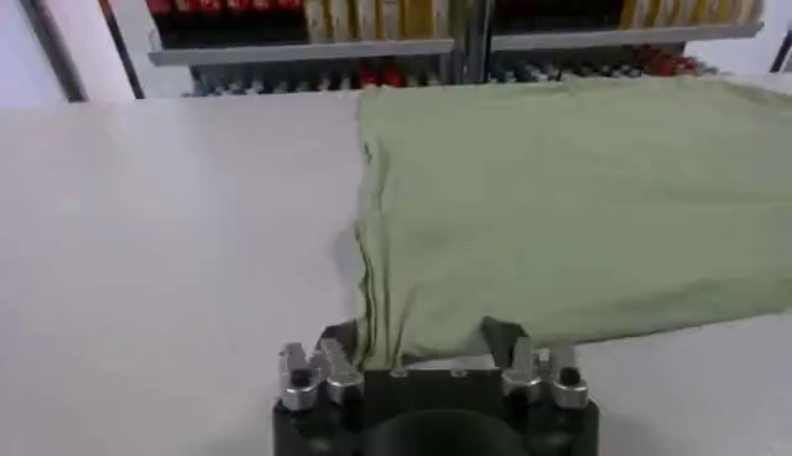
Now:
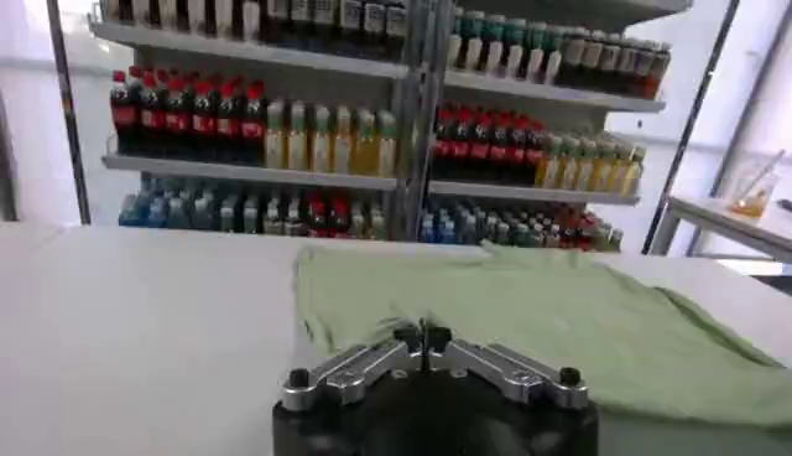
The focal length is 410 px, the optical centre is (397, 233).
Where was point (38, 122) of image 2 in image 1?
[87, 31]
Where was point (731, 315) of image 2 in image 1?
out of view
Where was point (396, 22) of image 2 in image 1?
out of view
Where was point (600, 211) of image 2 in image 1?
[704, 51]
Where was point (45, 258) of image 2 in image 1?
[99, 130]
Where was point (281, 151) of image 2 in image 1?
[324, 21]
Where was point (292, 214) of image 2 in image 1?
hidden
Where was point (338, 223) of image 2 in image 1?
hidden
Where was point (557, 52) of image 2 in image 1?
out of view
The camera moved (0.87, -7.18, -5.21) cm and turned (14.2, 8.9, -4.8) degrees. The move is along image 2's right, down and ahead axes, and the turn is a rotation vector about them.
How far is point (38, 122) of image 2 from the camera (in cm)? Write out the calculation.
In image 1: (87, 31)
Lens distortion: small
Corrected for the turn = (87, 31) rotated by (-14.2, -8.9, 4.8) degrees = (28, 100)
Parallax in y = 100 - 122 = -22 px
Pixels from centre = 100 - 233 = -133 px
Depth = (focal length · move down - pixels from centre · move ahead) / parallax = (410 · (-7.18) - (-133) · (-5.21)) / (-22) = (-2943.8 - 692.93) / (-22) = -3636.73 / (-22) = 165.3 cm
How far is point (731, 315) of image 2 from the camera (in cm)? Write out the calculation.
In image 1: out of view, so can't triangulate
Depth ≈ 62.2 cm
